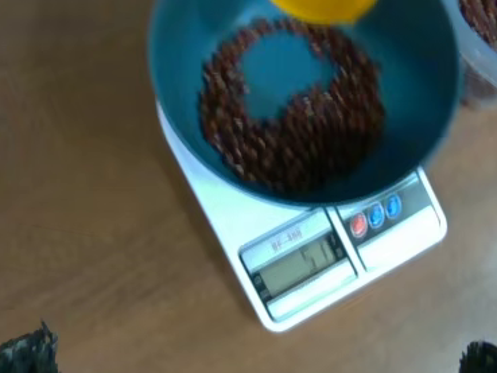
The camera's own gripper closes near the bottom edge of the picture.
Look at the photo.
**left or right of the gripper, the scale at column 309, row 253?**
Right.

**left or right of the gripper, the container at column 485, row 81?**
Right.

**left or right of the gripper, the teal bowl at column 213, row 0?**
Left.

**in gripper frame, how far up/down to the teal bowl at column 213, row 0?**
Up: 6.9 cm.

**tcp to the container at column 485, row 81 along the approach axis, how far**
About 24.0 cm.

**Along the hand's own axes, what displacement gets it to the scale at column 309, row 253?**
Right: 3.0 cm; down: 8.7 cm; forward: 18.4 cm.

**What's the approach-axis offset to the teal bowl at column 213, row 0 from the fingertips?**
About 22.3 cm.

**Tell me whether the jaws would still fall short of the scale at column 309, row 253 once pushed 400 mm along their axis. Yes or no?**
No.

